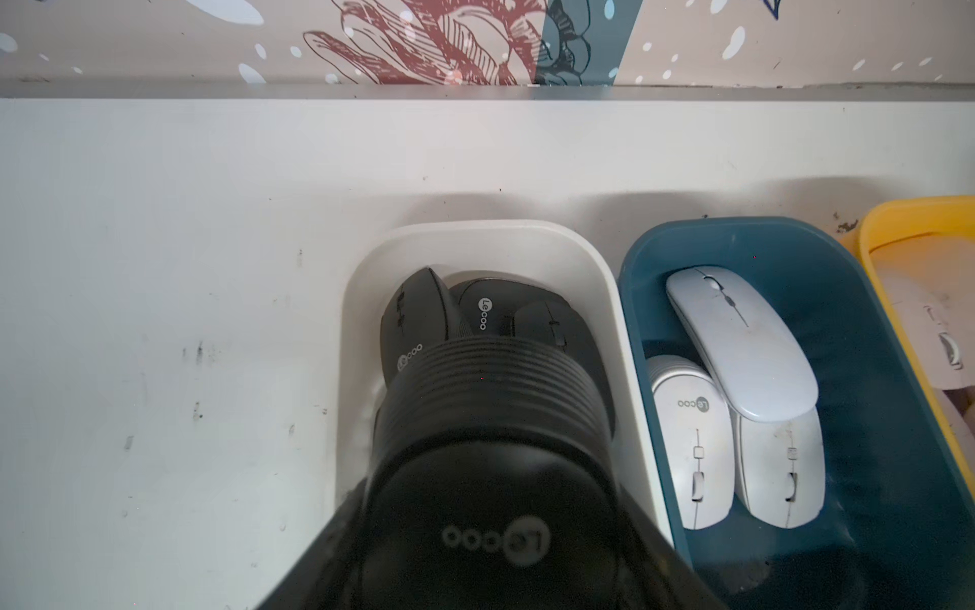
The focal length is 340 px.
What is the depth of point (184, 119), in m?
0.298
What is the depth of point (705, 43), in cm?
34.8
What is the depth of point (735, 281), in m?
0.246
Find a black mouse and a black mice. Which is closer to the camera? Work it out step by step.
Black mouse: pixel (424, 321), depth ≈ 19.9 cm
Black mice: pixel (489, 299), depth ≈ 22.9 cm
Depths: 19.9 < 22.9
Answer: black mouse
